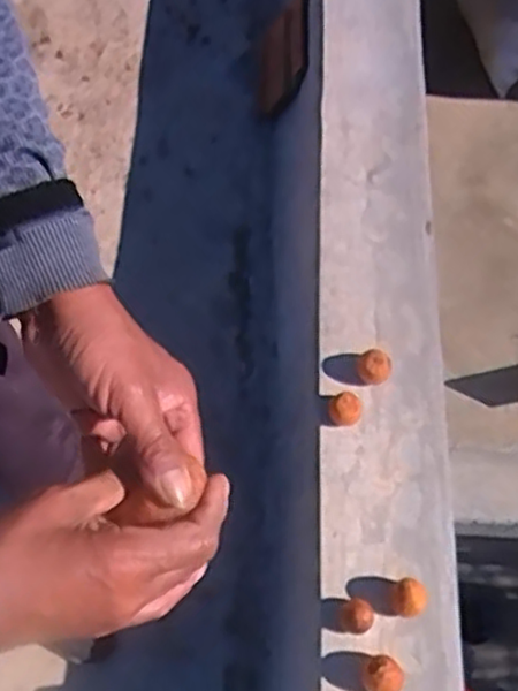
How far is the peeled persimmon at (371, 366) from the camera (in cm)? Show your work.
Opposite edges: (373, 348), (373, 385)
Physical span ~ 5.8 cm
Span in pixels = 385 - 348 = 37 px
Focal length ~ 770 px
Depth = focal length * physical span / span in pixels = 770 * 5.8 / 37 = 120.7 cm
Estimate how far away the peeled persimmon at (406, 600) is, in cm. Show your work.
Opposite edges: (409, 576), (409, 618)
Physical span ~ 5.7 cm
Span in pixels = 618 - 576 = 42 px
Depth = focal length * physical span / span in pixels = 770 * 5.7 / 42 = 104.5 cm
